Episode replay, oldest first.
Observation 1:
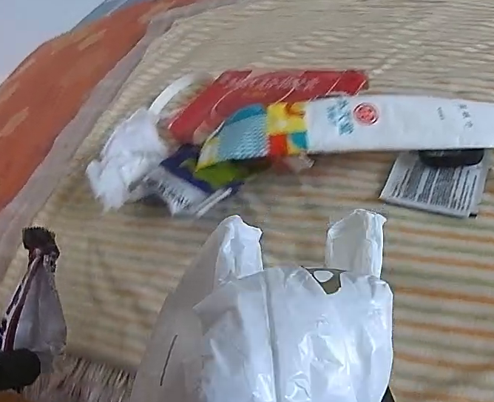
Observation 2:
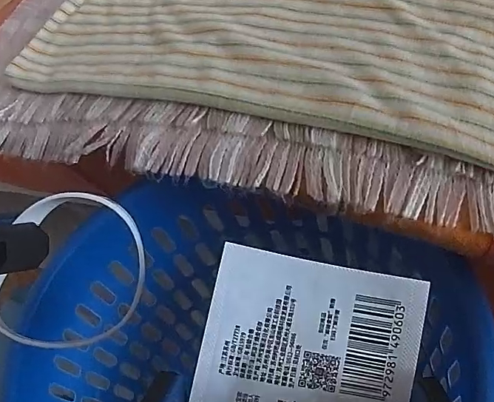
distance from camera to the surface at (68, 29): 11.0 in
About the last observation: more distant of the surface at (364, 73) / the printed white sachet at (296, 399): the surface at (364, 73)
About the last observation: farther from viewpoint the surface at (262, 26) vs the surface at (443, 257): the surface at (262, 26)
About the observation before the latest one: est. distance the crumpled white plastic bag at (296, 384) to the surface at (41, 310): 6.0 in
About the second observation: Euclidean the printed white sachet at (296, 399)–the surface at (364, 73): 5.3 in
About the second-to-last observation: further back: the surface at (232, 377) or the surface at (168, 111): the surface at (168, 111)
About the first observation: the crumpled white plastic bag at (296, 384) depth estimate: 3.5 in
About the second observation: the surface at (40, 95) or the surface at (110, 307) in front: the surface at (40, 95)
